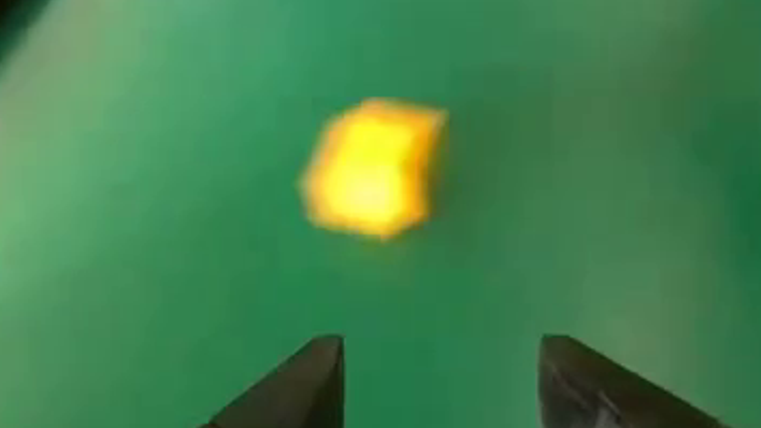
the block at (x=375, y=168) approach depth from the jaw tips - 0.133 m
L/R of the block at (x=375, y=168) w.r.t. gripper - left
